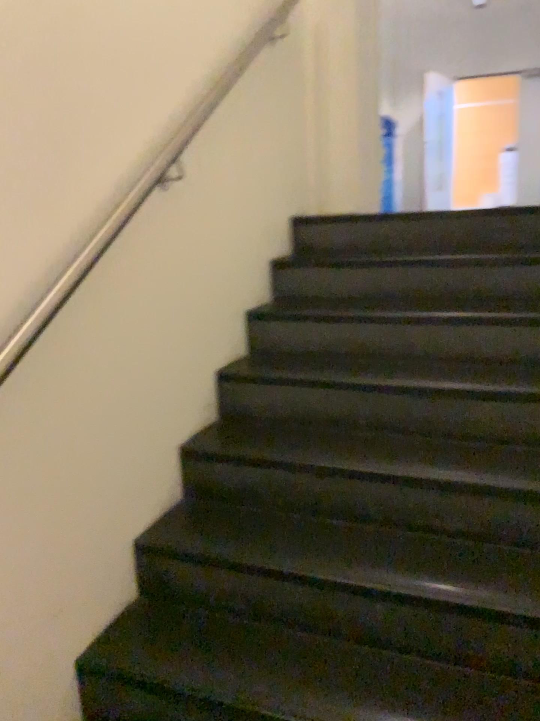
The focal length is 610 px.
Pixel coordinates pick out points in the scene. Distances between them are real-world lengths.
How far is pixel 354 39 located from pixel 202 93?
128 centimetres

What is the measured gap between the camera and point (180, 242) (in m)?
1.90

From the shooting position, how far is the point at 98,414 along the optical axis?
1.51 metres

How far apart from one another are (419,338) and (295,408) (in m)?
0.50

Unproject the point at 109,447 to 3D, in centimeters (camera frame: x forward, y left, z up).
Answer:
(157, 41, -24)

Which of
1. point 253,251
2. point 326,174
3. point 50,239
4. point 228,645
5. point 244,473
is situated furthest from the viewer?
point 326,174

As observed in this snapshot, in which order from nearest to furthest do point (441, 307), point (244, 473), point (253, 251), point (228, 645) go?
1. point (228, 645)
2. point (244, 473)
3. point (441, 307)
4. point (253, 251)

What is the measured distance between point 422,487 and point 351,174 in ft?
5.64

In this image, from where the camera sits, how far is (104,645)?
4.98 ft

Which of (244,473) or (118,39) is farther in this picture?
(244,473)

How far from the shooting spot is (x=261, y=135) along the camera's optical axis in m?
2.54

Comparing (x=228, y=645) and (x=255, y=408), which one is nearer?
(x=228, y=645)

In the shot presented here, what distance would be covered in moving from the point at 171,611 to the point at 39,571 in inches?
16.7

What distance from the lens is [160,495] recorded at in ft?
5.99

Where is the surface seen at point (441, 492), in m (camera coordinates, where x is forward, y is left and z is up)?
(1.59, -0.45, -0.37)

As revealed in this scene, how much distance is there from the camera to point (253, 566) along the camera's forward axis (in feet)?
5.07

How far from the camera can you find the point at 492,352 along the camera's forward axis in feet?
6.44

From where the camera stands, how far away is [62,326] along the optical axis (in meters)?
1.36

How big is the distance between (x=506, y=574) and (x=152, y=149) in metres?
1.45

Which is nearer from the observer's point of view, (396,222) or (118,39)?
(118,39)

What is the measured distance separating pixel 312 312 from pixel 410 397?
2.02 ft

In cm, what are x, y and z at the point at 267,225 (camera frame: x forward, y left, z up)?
(262, 1, 55)

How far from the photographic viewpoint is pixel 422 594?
138 cm
